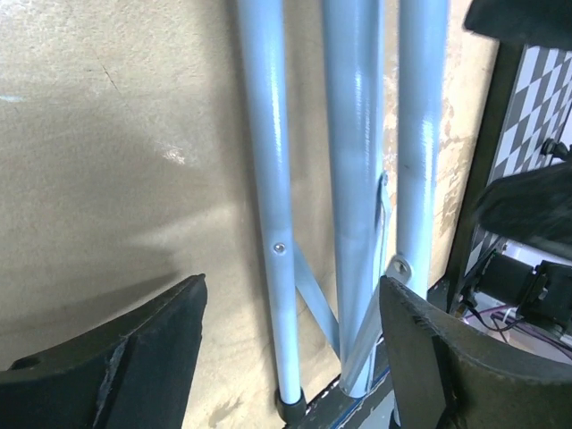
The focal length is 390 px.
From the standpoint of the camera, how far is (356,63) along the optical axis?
0.376 feet

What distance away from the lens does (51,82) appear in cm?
10.2

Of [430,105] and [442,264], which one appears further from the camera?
[442,264]

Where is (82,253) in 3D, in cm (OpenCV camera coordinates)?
(-6.4, 1.2, 12.6)

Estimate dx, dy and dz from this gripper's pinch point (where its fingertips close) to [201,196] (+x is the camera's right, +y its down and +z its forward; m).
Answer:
(-0.035, -0.033, 0.002)

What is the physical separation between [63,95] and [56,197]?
0.094 ft

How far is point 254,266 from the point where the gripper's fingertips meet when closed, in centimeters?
4.4

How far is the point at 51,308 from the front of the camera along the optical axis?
125 millimetres

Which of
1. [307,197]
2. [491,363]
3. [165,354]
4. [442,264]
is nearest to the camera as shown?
[491,363]

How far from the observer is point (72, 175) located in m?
0.115

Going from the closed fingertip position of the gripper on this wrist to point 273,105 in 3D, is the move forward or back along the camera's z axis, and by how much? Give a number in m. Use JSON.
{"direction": "back", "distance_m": 0.019}

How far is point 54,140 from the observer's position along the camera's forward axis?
0.354 feet

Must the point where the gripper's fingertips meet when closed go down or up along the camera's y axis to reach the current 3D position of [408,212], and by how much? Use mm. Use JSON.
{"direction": "up", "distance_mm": 26}

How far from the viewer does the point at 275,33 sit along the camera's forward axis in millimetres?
119

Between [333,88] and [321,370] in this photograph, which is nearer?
[333,88]

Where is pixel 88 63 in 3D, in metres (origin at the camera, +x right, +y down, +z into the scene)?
(-0.053, -0.041, 0.107)

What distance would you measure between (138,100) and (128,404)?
0.276ft

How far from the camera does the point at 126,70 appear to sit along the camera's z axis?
0.373 feet

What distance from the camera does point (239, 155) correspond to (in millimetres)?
156

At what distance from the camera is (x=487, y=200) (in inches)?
3.16

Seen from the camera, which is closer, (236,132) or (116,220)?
(116,220)

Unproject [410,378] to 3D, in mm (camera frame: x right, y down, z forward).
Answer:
(34, 45, 101)

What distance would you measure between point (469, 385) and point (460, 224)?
0.370m

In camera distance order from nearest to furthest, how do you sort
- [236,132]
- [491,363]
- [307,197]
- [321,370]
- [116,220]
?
[491,363] < [116,220] < [236,132] < [307,197] < [321,370]

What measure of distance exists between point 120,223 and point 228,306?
7.4 centimetres

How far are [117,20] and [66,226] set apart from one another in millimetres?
61

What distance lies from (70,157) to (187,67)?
0.148 feet
